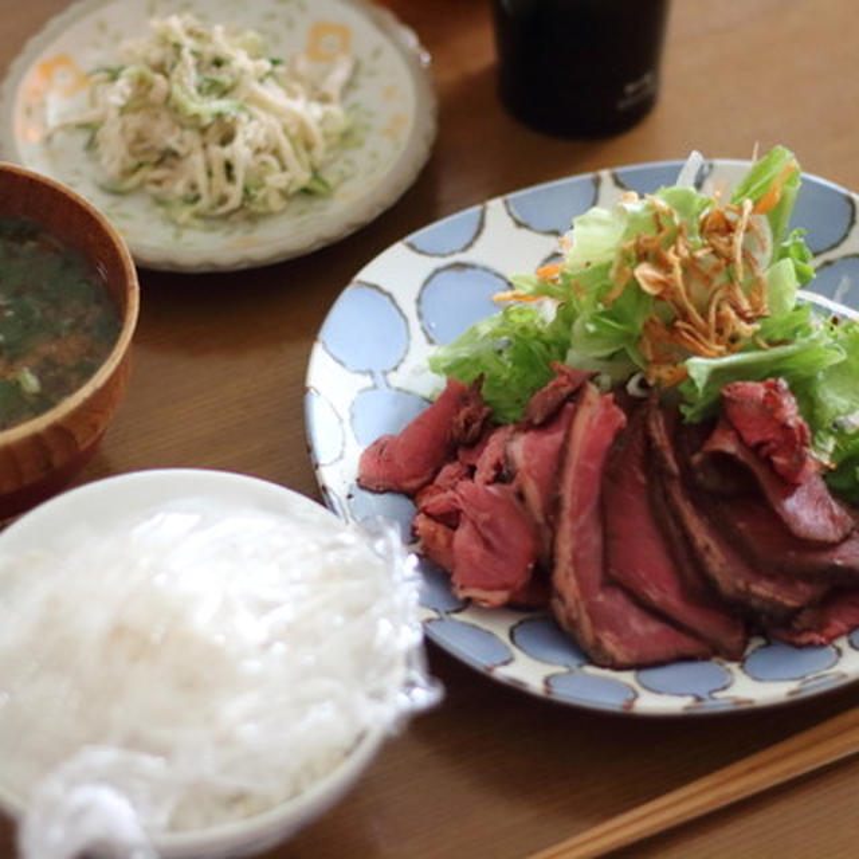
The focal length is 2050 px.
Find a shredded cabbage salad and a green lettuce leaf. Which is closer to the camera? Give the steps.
Shredded cabbage salad: at (214, 122), depth ≈ 79.4 cm
Green lettuce leaf: at (506, 356), depth ≈ 68.5 cm
Compare the depths: 68.5 < 79.4
Closer to the camera: green lettuce leaf
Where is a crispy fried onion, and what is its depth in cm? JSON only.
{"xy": [695, 287], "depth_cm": 65.1}
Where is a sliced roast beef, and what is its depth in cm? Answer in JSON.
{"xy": [587, 559], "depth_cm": 62.1}
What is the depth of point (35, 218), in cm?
68.7
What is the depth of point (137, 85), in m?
0.805
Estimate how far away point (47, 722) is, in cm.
55.5
